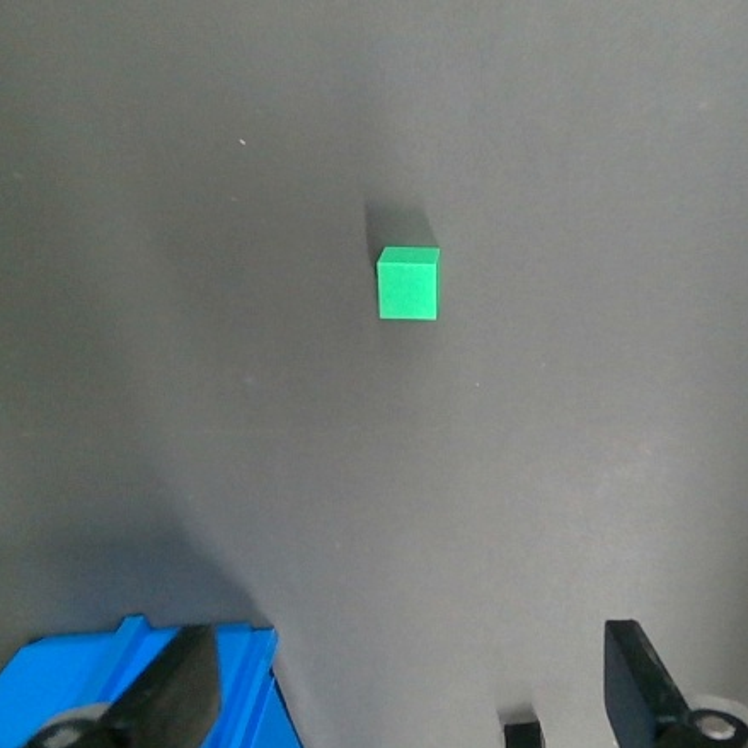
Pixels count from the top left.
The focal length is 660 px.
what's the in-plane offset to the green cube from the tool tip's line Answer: left by 1.9 centimetres, up by 12.9 centimetres
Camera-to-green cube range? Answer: 38.6 centimetres
